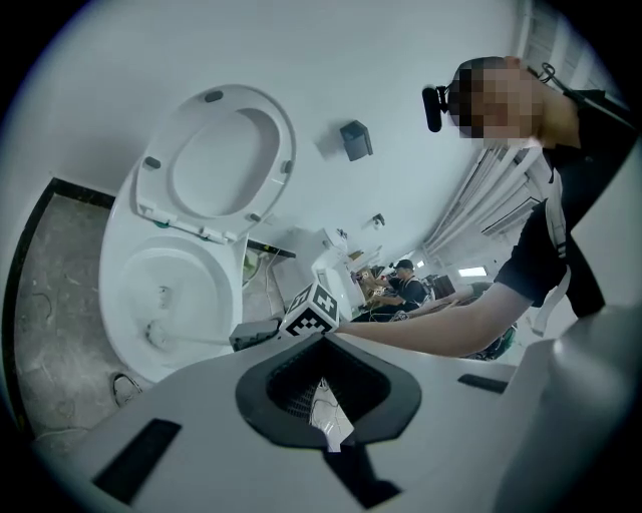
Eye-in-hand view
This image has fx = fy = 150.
Where along the depth axis is the spot at column 297, row 318, counting from the camera? Give it in cm. Just the number. 20.7
distance the spot at column 247, row 257 and the spot at column 262, row 245
Give it in cm. Just the number. 27.6
What's the length of the vector from the spot at column 378, row 135 to the spot at column 446, row 191? Give it in cm. Just the number. 189.6
